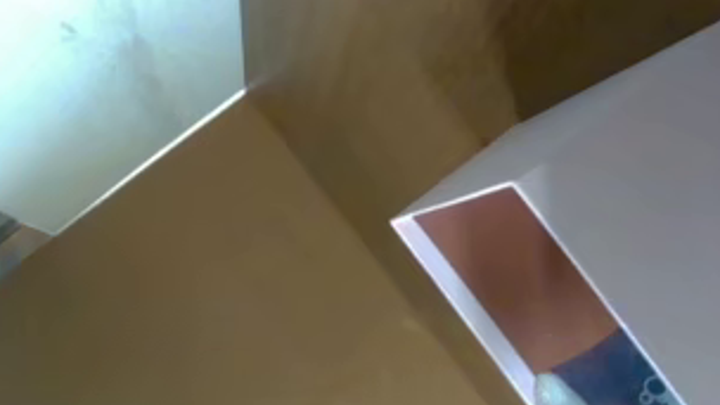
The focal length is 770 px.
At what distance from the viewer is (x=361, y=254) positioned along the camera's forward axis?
3.438ft

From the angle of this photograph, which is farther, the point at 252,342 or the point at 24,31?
the point at 252,342

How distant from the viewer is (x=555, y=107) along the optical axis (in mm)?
411

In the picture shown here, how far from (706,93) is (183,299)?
2.732ft

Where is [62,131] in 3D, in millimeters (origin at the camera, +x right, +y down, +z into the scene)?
(-315, -77, 784)

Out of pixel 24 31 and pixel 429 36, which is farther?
pixel 24 31

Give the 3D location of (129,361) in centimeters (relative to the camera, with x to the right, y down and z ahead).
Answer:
(-30.9, 21.3, 98.7)

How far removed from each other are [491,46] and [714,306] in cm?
21.5

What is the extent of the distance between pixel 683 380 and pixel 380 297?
2.581 ft

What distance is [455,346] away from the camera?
39.06 inches

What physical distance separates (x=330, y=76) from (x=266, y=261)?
1.253 ft

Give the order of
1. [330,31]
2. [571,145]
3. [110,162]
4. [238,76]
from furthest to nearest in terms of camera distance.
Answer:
1. [238,76]
2. [110,162]
3. [330,31]
4. [571,145]

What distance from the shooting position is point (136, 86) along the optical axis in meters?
0.828

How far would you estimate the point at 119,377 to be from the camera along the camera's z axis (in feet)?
3.218

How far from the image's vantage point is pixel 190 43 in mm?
834

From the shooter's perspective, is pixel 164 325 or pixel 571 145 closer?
pixel 571 145

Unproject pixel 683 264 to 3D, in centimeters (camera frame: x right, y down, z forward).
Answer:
(9.8, 2.0, 26.3)

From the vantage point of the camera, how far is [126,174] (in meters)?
1.044

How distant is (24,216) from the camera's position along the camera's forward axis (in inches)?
36.19

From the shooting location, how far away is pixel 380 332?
3.373 ft

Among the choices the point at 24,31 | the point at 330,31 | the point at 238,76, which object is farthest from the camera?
the point at 238,76

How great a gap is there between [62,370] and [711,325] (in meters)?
0.895

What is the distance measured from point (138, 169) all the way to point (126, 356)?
26.2cm
